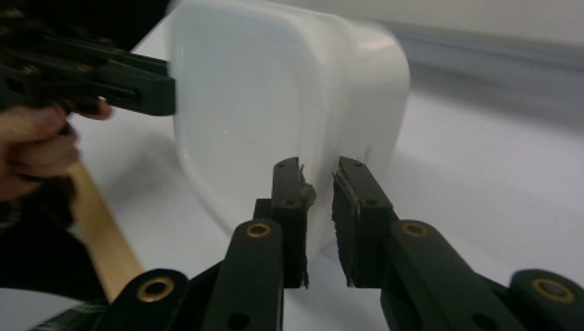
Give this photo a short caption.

White plastic container between two grippers

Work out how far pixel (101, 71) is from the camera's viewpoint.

16.2 centimetres

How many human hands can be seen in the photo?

One hand is visible, at the left edge.

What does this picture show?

A white plastic container with rounded corners is tipped on its side on a pale surface, with a dark gripper's jaws in front of it and a person's hand near another dark gripper on the left.

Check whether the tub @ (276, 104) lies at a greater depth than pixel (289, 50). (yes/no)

yes

